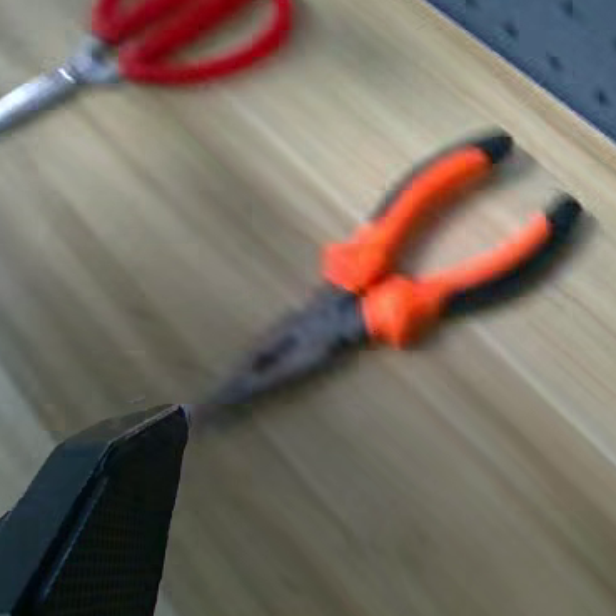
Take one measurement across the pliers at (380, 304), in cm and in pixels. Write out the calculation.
Physical span ≈ 4.7 cm
Edges: (329, 246), (414, 341)
Span in pixels = √((414 − 329)² + (341 − 246)²) = 127 px
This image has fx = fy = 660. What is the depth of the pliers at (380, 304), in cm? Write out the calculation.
Distance = focal length × physical span ÷ span in pixels = 660 × 4.7 ÷ 127 = 24.4 cm
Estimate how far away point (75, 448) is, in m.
0.076
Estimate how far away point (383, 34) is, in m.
0.285
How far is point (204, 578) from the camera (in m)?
0.206
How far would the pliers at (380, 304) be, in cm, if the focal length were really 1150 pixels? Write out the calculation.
Distance = focal length × physical span ÷ span in pixels = 1150 × 4.7 ÷ 127 = 42.6 cm
